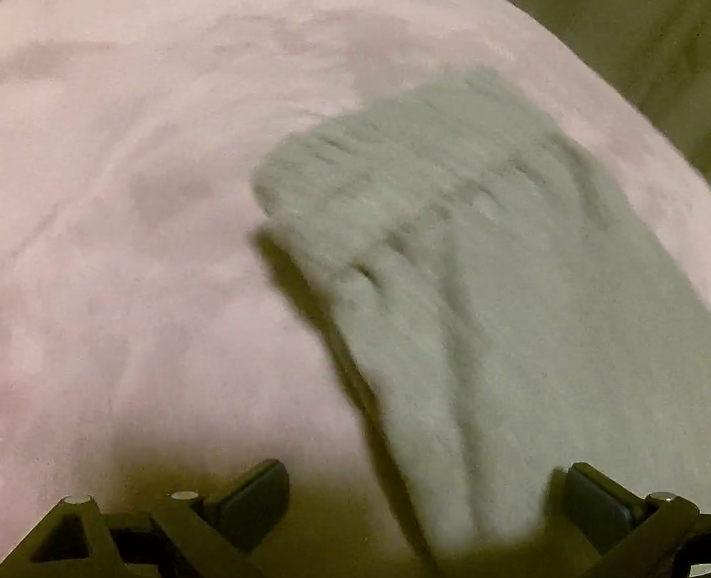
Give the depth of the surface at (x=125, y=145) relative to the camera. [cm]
17.4 cm.

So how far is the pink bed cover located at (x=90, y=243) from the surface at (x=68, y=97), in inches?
3.2 in.

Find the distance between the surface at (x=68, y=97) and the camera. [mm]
177 mm.

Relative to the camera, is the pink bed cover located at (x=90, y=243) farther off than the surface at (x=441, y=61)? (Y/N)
N.

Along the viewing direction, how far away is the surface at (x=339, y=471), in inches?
5.4 in.

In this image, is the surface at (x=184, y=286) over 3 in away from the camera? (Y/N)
Y.

